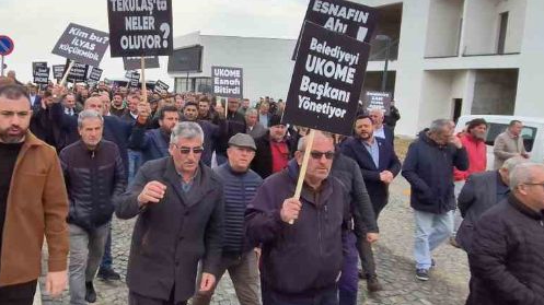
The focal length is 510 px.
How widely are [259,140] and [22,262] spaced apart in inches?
146

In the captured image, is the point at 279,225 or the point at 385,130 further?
the point at 385,130

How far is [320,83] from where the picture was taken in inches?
146

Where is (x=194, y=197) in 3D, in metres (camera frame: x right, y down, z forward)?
(-0.51, 0.28, 3.21)

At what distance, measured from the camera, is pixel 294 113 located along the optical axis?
361 cm

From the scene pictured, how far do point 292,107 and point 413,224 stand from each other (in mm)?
6298

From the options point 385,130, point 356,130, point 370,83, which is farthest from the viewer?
point 370,83

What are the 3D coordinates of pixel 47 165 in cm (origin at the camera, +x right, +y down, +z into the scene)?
(-128, 8, 273)

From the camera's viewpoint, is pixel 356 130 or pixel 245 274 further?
pixel 356 130

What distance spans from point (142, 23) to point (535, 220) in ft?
15.7

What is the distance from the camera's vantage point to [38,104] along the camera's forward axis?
6675 millimetres

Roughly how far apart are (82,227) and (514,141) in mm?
7959

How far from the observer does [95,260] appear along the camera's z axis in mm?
4626

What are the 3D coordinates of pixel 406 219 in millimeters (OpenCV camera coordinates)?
(2353, 1168, 9764)

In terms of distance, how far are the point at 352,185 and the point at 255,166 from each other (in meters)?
1.85

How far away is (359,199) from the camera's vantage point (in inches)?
176

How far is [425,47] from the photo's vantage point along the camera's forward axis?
29.9m

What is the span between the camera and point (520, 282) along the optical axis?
331cm

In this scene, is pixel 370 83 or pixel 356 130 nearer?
pixel 356 130

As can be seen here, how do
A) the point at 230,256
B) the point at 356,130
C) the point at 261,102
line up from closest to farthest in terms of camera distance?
the point at 230,256 < the point at 356,130 < the point at 261,102

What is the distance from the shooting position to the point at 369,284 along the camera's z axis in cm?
581

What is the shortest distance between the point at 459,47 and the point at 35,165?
29.5 metres

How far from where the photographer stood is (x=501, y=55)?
83.7ft
